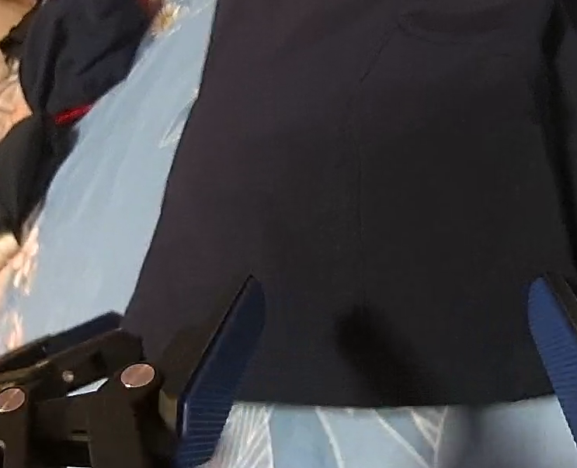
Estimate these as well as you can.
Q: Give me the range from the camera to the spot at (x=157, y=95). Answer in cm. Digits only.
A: 58.0
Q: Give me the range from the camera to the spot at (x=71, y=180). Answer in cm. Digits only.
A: 71.6
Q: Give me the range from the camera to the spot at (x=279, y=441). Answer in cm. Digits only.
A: 19.2
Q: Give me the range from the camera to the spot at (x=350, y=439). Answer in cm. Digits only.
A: 16.6
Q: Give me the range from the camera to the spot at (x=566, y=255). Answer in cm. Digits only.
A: 12.0
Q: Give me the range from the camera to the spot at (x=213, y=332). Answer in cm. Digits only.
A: 9.6
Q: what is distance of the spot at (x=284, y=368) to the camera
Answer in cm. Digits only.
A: 18.1
